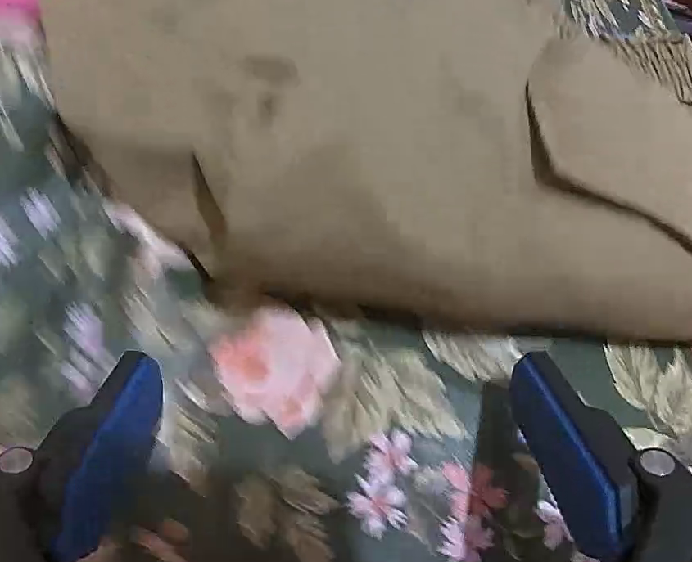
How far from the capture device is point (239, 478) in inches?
4.65

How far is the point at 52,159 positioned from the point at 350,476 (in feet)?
0.479

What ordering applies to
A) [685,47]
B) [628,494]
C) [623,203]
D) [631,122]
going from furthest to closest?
1. [685,47]
2. [631,122]
3. [623,203]
4. [628,494]

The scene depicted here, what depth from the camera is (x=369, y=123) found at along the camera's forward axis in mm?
126

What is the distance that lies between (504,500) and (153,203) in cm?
13.2

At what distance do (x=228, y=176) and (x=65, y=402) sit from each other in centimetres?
8.5

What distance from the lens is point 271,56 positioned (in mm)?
140

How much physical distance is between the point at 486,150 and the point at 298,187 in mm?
51

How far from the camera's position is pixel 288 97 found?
0.425ft

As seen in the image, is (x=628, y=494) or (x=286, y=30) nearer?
(x=628, y=494)

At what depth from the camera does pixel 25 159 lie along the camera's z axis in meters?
0.149

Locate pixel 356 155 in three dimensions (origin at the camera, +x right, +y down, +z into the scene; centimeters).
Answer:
(0.3, -3.1, 12.1)

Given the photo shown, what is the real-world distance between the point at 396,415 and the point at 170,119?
10.6 cm

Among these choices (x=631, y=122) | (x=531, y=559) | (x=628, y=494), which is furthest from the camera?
(x=631, y=122)

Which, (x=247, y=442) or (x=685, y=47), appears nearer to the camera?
(x=247, y=442)

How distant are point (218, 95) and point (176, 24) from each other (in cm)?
4.0

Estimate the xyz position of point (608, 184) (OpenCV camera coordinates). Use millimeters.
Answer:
(74, -26, 127)

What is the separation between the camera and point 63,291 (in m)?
0.138

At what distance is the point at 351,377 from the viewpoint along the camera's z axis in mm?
129

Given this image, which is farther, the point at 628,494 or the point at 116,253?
the point at 116,253

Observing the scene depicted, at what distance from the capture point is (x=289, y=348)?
0.446ft

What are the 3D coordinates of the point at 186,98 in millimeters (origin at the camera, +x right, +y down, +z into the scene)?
(-48, -54, 140)

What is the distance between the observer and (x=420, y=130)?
12.7cm
